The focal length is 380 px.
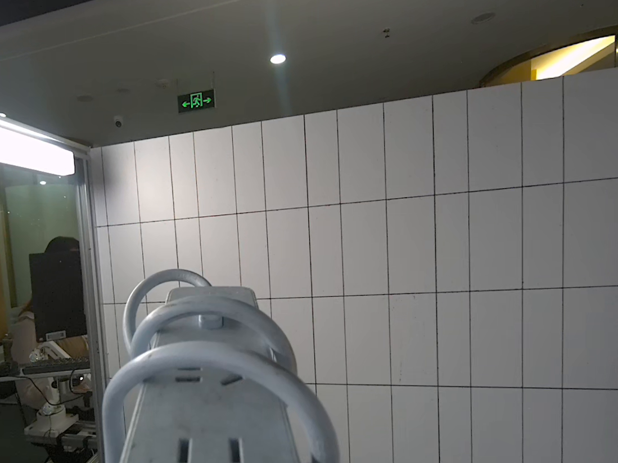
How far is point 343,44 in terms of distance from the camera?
9.365 feet

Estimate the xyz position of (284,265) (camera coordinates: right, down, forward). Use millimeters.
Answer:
(-54, 65, 764)

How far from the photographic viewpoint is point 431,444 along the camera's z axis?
77.4cm

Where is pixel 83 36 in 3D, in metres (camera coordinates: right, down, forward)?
(-1.343, -1.095, 2.108)

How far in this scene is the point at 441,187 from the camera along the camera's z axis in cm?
76.3

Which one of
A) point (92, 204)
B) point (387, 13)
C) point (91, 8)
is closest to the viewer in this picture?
point (92, 204)

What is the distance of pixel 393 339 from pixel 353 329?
7.4 cm

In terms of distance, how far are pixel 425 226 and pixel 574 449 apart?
0.45m

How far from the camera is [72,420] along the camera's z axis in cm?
124.1

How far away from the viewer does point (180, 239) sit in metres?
0.76

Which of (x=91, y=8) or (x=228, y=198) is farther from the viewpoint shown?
(x=91, y=8)

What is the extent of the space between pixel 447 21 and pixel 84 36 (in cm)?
227.7

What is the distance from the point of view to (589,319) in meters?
0.77

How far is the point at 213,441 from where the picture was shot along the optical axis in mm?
86

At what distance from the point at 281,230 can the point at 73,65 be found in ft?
8.18

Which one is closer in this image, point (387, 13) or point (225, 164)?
point (225, 164)

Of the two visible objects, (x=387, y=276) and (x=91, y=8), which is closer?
(x=387, y=276)

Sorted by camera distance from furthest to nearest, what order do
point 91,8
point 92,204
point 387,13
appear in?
point 387,13
point 91,8
point 92,204

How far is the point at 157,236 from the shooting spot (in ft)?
2.48

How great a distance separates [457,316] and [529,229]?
17.7cm

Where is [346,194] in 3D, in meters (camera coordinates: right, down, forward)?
(0.060, -0.061, 0.760)

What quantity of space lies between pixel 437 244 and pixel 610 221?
253 millimetres

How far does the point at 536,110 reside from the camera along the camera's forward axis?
0.76 metres
